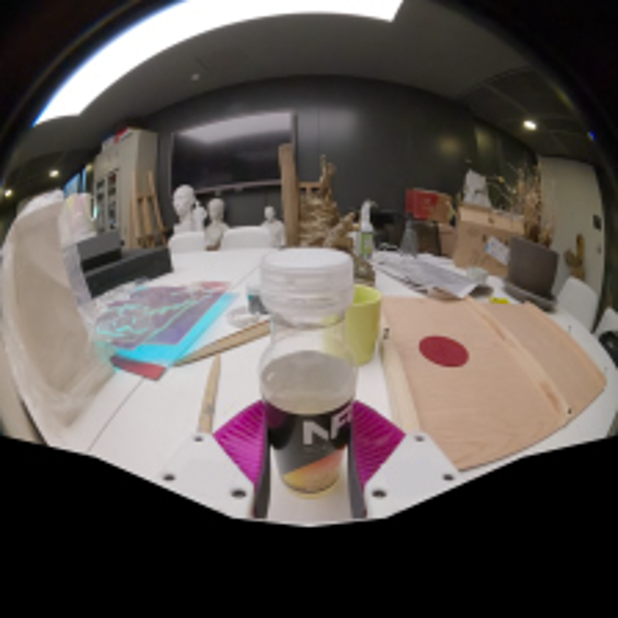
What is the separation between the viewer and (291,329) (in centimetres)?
9.7

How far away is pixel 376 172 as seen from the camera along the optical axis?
2.24 m

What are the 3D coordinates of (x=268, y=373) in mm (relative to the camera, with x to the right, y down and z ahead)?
(-18, 29, 101)

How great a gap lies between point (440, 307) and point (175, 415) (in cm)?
55.8

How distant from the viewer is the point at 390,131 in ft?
6.67

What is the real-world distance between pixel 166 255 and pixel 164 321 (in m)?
0.57

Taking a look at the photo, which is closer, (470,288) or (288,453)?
(288,453)

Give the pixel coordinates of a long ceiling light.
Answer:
(208, 28)

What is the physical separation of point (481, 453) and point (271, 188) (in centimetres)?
269.2

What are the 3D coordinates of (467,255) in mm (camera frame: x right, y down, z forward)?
(689, -230, 875)

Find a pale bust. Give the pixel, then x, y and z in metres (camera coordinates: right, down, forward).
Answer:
(188, 213), at (-1.311, -1.013, 2.222)

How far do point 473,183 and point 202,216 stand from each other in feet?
9.51

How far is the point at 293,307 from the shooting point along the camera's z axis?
3.51 inches

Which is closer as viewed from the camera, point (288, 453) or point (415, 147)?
point (288, 453)

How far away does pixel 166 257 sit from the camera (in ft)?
2.63

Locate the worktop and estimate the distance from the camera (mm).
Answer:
[484,415], 210 mm

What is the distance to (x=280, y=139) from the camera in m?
2.07

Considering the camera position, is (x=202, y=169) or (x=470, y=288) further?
(x=202, y=169)

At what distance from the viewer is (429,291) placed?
56.4 cm

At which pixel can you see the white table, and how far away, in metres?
[139,401], 0.237 metres

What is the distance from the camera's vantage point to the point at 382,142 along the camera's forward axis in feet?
6.88
